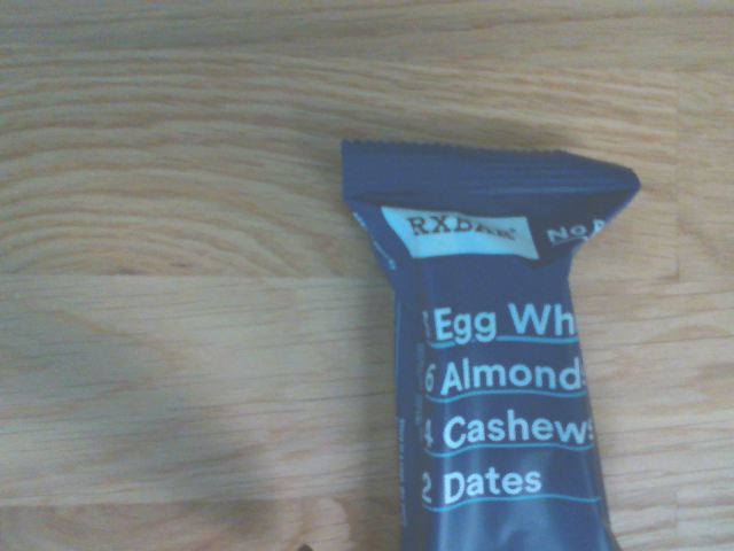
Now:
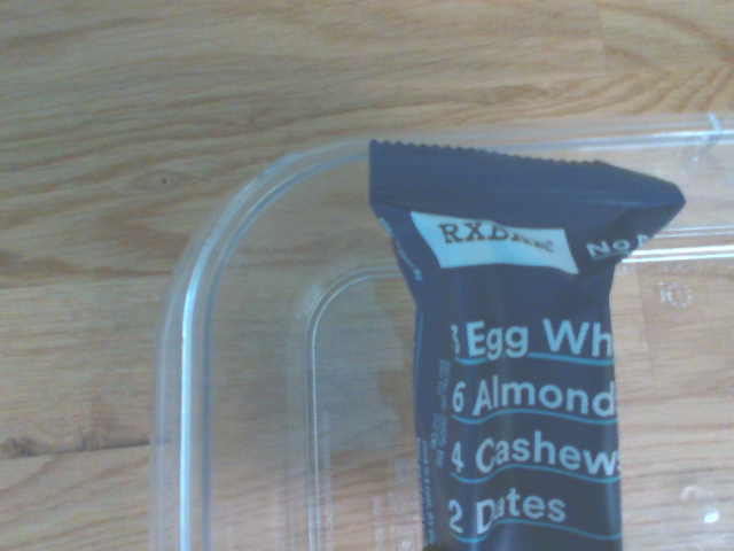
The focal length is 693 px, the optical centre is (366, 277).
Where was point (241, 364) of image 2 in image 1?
out of view
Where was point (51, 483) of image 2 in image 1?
out of view
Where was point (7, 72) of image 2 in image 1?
[698, 406]
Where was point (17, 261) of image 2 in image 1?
out of view
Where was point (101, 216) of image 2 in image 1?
out of view
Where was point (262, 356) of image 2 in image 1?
out of view
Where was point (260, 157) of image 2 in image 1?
out of view
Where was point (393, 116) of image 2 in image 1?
out of view
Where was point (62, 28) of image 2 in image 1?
out of view
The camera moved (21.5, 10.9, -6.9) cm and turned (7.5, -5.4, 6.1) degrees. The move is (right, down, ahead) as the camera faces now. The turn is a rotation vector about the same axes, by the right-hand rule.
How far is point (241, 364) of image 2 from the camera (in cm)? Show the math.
Match in image 1: out of view, so can't triangulate
Estimated depth ~ 21.5 cm
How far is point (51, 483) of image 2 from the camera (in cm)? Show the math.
Match in image 1: out of view, so can't triangulate
Estimated depth ~ 20.9 cm
